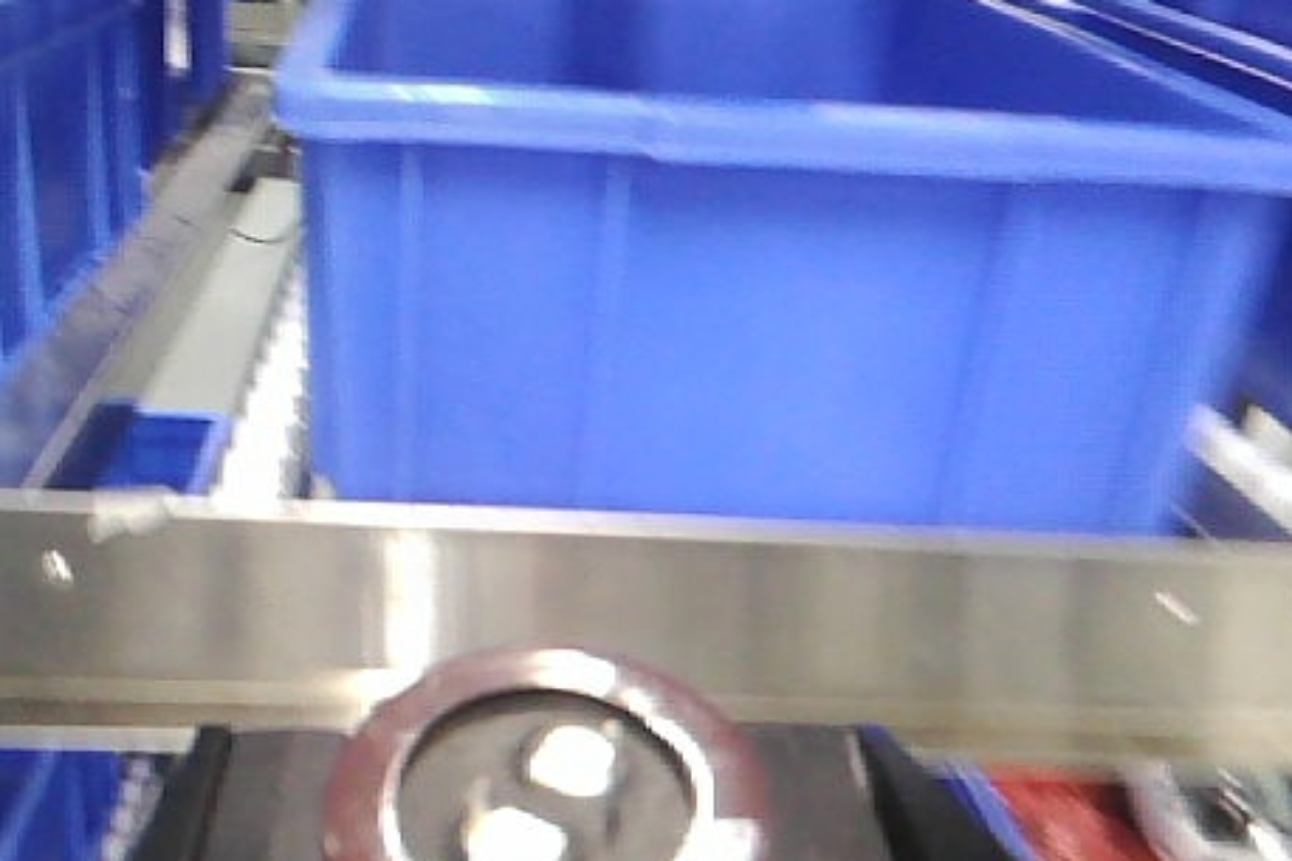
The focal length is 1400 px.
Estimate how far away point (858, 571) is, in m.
0.492
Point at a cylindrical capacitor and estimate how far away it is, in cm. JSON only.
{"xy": [548, 811], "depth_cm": 9.0}
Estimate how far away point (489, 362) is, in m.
0.497
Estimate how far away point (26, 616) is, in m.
0.494
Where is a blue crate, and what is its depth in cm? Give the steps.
Location: (681, 238)
Endpoints: (310, 215), (1268, 258)
Size in the image = √((1268 − 310)² + (258 − 215)²) = 959 px
Actual size ≈ 32.8 cm
Depth = focal length × actual size / size in the image = 1400 × 32.8 / 959 = 47.9 cm
